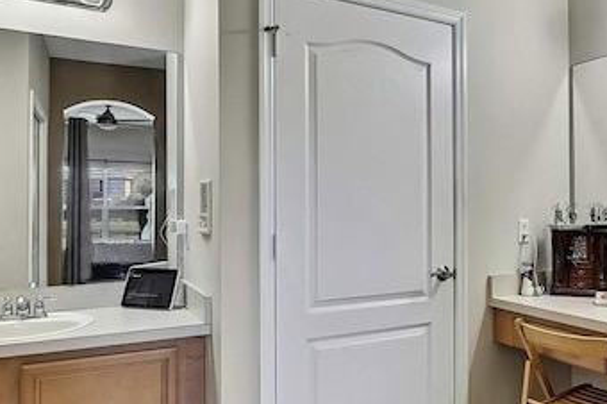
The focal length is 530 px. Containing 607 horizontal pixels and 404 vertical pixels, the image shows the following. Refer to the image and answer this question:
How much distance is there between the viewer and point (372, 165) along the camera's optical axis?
7.34 feet

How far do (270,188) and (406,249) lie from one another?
682 millimetres

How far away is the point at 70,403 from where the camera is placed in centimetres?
196

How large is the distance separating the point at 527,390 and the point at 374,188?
1.06m

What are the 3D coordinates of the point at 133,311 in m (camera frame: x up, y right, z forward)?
(-0.46, -0.69, 2.33)

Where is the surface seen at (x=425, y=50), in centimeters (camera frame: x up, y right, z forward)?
(68, 56, 235)

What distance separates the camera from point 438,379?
2359mm

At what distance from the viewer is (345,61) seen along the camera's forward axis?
2188 millimetres

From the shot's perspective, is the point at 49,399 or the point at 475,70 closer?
the point at 49,399

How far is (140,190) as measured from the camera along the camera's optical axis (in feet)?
8.33

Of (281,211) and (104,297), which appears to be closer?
(281,211)

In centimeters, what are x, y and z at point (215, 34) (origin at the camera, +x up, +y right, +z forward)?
(62, -31, 202)

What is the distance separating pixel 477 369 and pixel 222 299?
1294mm

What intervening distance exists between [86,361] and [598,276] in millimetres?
2225

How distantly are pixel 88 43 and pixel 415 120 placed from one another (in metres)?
1.46

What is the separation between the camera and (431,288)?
2356 mm

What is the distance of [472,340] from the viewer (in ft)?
8.00

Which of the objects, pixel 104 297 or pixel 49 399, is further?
pixel 104 297

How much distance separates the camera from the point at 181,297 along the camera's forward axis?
2.40 m

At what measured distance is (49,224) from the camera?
242 centimetres

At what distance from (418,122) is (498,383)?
1329mm
